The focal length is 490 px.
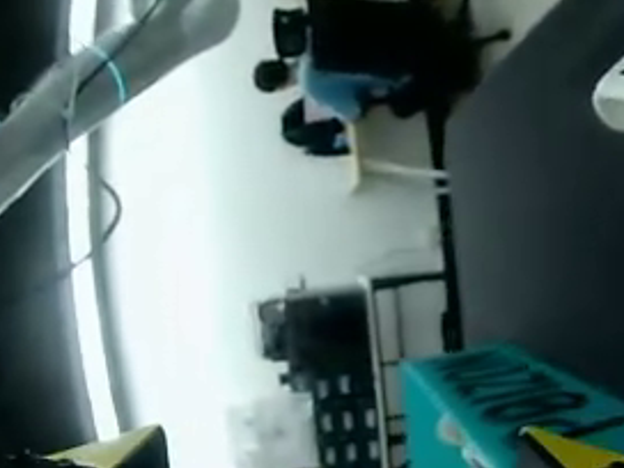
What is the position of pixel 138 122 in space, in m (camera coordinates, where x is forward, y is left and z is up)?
(3.253, 1.241, 0.798)

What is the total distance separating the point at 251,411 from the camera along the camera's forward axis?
10.350 ft

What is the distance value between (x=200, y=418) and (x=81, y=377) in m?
0.928

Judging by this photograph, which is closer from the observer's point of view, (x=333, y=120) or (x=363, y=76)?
(x=363, y=76)

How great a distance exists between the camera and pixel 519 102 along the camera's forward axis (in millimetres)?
543

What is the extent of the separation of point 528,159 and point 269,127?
111.08 inches

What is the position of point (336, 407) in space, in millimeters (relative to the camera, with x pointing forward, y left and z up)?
(2743, -135, -1025)

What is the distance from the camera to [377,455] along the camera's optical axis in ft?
8.968

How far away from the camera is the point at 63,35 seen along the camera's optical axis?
9.062 feet

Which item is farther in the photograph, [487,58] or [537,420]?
[487,58]

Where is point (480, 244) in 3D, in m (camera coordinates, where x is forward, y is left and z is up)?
(0.740, -0.268, -0.015)

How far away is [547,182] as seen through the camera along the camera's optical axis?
49.4cm

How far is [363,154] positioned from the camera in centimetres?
309.6

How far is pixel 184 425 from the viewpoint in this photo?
320.4 cm

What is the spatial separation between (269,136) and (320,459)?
211.9 centimetres

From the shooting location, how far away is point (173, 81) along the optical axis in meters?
3.250

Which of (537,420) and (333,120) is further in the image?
(333,120)

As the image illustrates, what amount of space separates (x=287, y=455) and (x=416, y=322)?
1.231m

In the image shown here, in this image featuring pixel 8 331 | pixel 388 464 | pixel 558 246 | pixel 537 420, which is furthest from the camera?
pixel 8 331

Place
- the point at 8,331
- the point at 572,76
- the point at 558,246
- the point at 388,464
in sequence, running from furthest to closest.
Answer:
the point at 8,331, the point at 388,464, the point at 558,246, the point at 572,76

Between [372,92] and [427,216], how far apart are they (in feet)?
3.563

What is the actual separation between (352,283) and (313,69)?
146.9cm

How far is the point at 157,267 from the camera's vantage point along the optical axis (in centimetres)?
321.9
